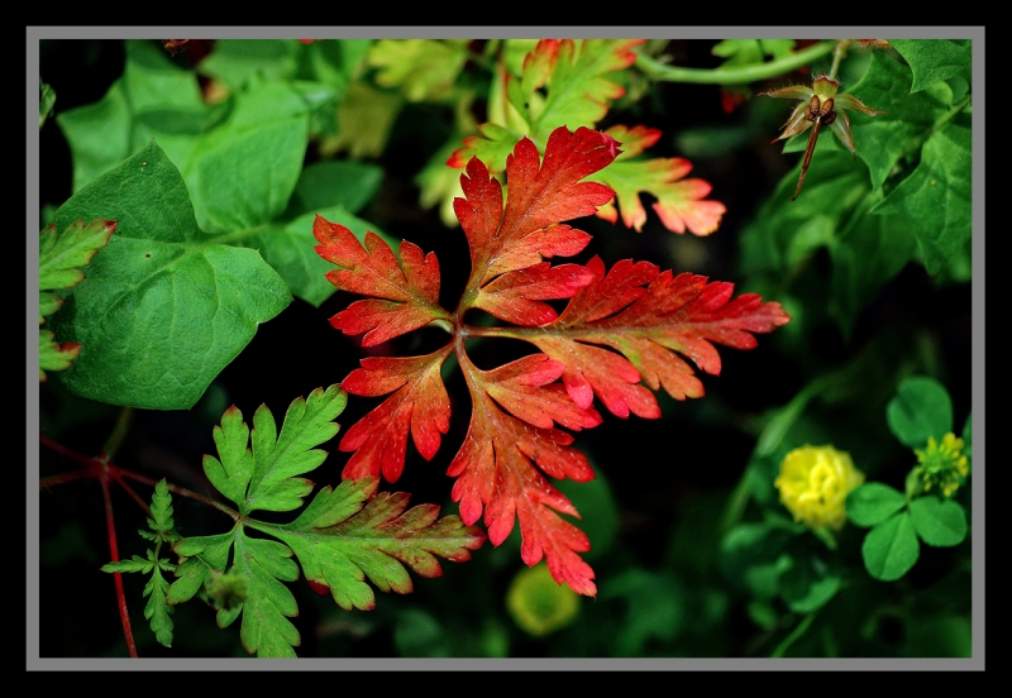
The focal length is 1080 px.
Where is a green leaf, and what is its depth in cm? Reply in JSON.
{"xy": [160, 292], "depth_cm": 13.7}
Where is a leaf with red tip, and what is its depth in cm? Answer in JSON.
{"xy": [373, 541], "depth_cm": 13.5}
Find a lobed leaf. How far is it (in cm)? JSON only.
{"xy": [649, 333], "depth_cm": 13.6}
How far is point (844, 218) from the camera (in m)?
0.162
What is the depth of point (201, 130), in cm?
16.1
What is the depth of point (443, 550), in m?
0.133
